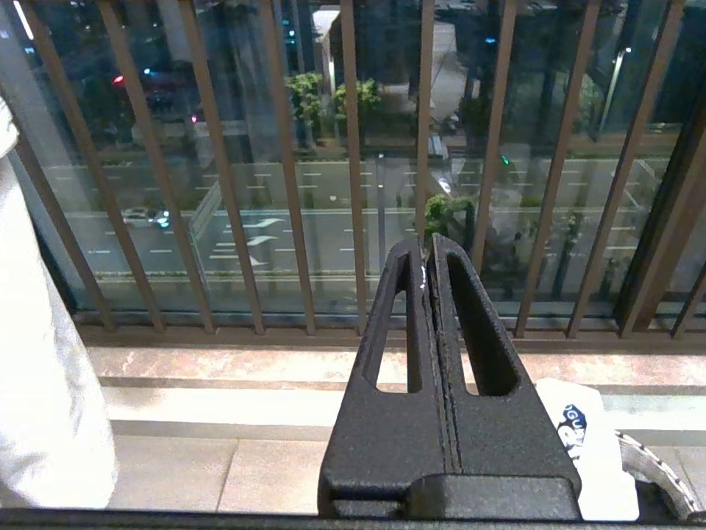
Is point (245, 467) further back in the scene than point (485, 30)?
yes

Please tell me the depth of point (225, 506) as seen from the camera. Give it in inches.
46.2 in

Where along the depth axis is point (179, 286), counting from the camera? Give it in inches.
46.3 in

